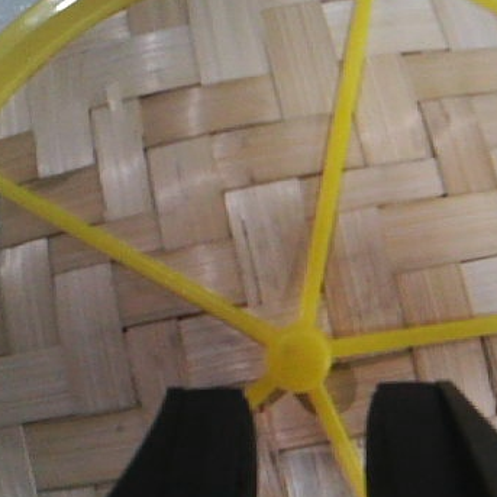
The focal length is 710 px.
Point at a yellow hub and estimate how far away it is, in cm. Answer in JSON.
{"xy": [299, 357], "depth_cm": 15.6}
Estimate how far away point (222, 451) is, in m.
0.093
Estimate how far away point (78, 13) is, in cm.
18.1
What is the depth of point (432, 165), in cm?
16.9
